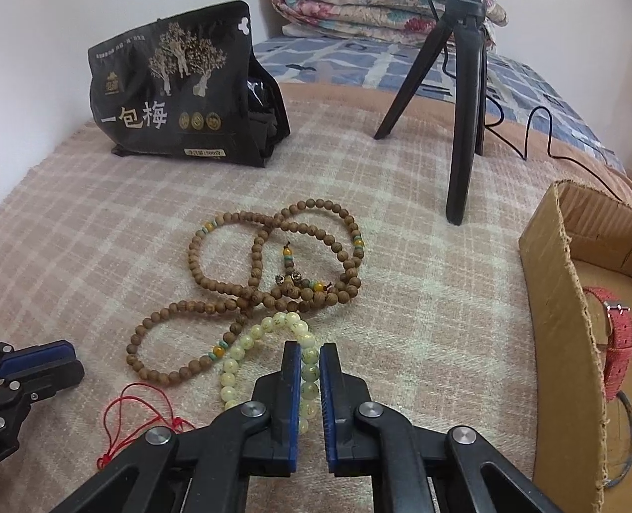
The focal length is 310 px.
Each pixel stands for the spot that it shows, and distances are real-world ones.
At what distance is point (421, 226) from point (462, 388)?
0.385ft

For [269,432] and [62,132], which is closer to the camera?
[269,432]

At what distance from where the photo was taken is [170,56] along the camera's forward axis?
0.208 metres

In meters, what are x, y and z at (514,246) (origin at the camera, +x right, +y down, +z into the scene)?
(0.151, -0.009, 0.196)

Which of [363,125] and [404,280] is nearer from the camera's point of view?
[404,280]

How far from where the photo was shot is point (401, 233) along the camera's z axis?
20.4 centimetres

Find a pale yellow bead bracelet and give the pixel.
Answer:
[248, 342]

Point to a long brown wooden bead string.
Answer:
(257, 280)

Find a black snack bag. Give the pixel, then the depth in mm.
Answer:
(183, 89), 230 mm

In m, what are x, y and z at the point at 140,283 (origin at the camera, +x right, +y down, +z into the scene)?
(-0.118, 0.018, 0.181)

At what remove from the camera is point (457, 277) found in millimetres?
178

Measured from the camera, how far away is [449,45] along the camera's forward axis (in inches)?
28.55

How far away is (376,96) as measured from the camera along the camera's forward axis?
0.373 metres

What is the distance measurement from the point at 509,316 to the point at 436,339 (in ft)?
0.179

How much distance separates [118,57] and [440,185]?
34.8 centimetres

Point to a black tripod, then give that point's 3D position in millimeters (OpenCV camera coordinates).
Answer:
(461, 89), at (107, -123, 182)

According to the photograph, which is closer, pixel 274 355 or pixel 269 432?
pixel 269 432

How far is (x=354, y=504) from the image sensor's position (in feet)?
0.328

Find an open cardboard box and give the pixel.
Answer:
(565, 302)

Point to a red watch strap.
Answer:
(619, 337)

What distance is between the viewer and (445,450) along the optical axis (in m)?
0.062

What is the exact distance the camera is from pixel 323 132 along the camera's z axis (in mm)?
300

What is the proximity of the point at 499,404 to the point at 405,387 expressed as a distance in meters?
0.055
